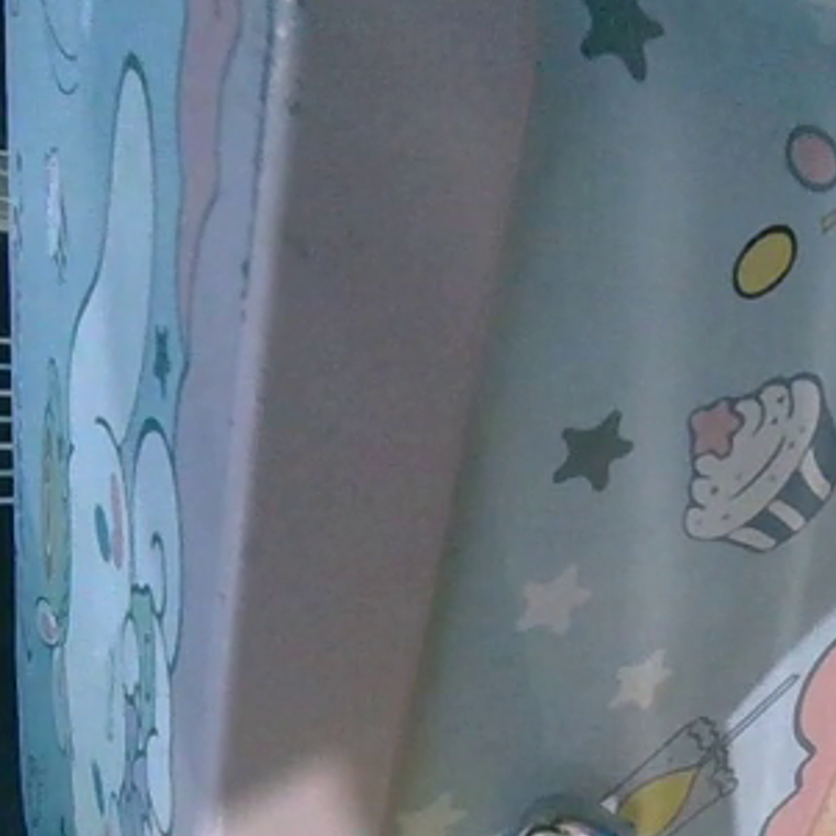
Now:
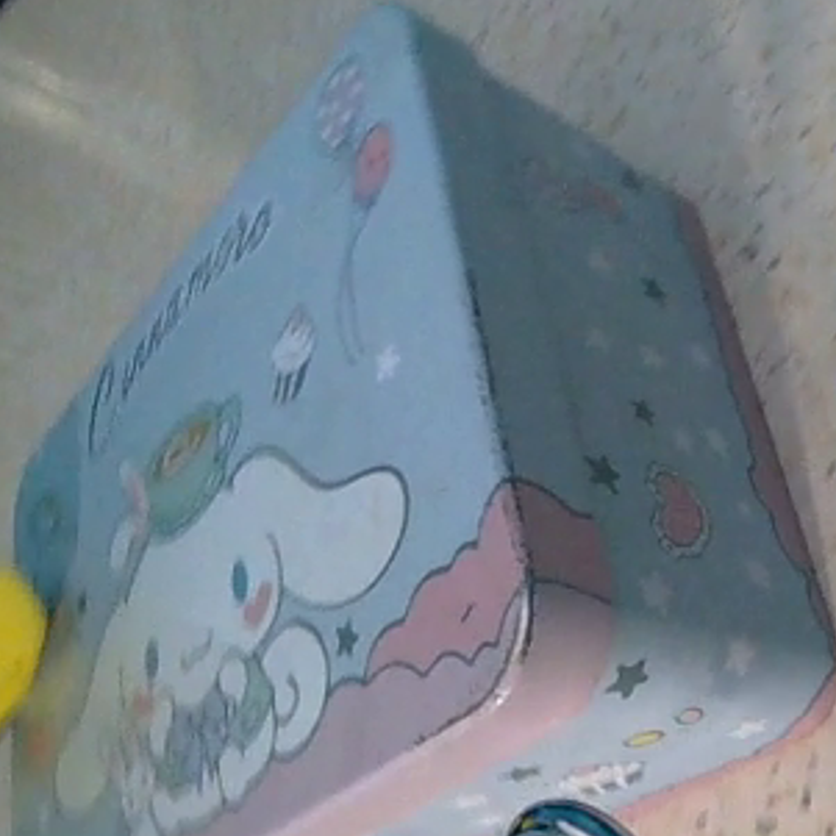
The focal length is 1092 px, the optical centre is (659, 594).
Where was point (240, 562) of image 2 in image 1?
moved
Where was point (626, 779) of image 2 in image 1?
out of view
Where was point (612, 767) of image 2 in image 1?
out of view
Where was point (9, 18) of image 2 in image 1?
hidden
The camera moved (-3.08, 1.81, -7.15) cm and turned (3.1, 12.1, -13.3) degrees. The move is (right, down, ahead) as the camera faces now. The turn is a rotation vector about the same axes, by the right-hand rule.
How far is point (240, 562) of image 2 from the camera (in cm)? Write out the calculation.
In image 1: it moved, so can't triangulate
Estimated depth ≈ 18.4 cm
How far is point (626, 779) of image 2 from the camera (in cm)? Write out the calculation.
In image 1: out of view, so can't triangulate
Estimated depth ≈ 18.9 cm
